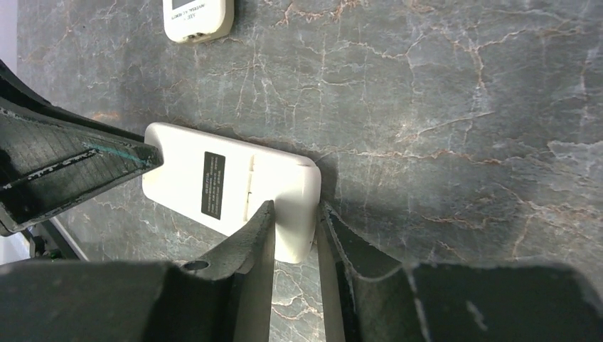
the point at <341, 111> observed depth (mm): 145
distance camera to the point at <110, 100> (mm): 273
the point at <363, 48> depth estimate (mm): 136
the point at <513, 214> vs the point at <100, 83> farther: point at <100, 83>
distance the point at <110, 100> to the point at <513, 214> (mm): 306
